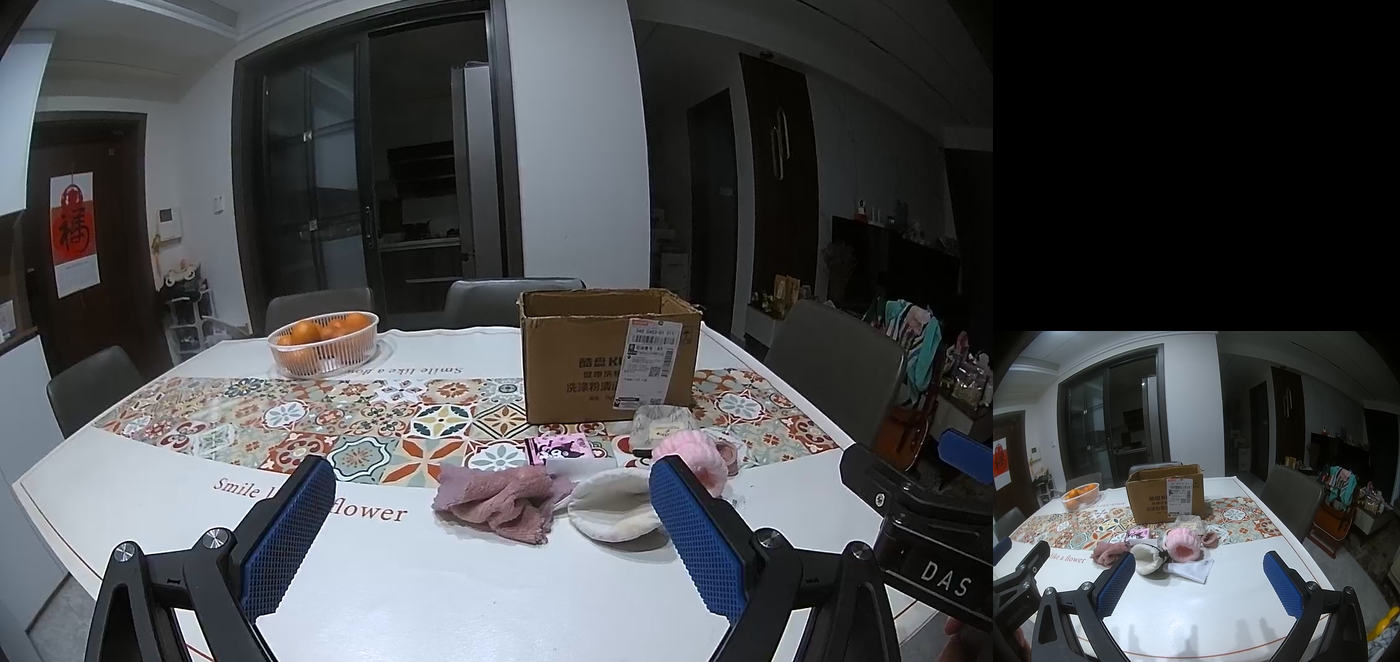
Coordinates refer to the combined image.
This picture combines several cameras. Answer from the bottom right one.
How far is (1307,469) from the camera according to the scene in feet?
7.168

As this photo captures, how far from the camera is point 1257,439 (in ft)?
10.331

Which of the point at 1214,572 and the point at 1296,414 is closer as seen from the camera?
the point at 1214,572

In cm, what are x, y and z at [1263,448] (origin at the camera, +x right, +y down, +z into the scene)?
(133.6, -119.9, 292.0)

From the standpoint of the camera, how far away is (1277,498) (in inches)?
23.17

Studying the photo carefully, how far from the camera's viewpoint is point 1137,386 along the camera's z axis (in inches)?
100.49

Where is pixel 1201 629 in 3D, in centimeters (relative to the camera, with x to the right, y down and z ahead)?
(0.5, 20.1, 20.0)

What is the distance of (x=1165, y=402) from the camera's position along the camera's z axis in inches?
53.42

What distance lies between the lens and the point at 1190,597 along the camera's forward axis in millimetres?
259

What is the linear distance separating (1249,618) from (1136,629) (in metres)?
0.196

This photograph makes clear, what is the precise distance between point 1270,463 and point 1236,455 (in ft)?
3.948

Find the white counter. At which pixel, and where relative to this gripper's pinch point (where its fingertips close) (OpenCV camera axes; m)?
[1222, 611], offset (0.040, 0.147, 0.099)

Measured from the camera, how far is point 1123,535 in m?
0.444

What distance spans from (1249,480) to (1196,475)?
2977mm

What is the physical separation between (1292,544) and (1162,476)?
0.487 metres

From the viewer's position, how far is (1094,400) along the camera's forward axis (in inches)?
51.10

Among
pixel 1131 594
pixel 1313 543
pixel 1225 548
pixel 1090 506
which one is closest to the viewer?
pixel 1131 594

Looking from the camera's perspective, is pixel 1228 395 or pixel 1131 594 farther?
pixel 1228 395
